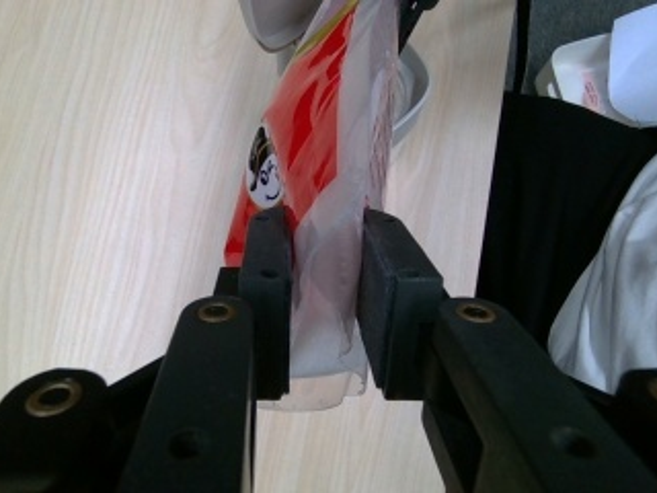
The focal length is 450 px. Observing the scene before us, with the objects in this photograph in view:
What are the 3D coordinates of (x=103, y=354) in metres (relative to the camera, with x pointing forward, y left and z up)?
(0.336, 0.177, -0.085)

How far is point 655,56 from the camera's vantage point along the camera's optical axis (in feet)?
3.09

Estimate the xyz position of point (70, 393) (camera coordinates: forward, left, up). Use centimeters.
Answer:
(5.9, 3.6, -2.0)

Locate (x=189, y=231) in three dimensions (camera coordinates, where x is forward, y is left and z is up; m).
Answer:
(0.354, 0.113, 0.012)

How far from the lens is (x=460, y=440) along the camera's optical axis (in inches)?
2.96

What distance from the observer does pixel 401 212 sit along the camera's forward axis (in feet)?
1.18

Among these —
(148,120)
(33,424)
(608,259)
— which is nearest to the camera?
(33,424)

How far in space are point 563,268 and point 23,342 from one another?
47.1 centimetres

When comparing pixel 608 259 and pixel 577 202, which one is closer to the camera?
pixel 608 259

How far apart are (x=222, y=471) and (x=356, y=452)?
0.31m

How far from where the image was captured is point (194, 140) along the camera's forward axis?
366mm

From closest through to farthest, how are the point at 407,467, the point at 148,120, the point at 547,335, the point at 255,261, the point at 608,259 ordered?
the point at 255,261
the point at 407,467
the point at 148,120
the point at 608,259
the point at 547,335

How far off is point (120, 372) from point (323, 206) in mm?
300

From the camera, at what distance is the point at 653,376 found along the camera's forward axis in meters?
0.07

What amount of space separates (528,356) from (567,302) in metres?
0.40

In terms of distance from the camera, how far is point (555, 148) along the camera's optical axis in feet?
1.49

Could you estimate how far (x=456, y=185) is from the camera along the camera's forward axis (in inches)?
14.39

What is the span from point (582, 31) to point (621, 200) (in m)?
0.85

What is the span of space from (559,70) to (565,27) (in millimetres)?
173

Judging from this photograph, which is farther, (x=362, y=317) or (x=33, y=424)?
(x=362, y=317)

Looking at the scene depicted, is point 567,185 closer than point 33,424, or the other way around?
point 33,424

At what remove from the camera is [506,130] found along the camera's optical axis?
46.8 cm

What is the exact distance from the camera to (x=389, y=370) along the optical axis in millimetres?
90
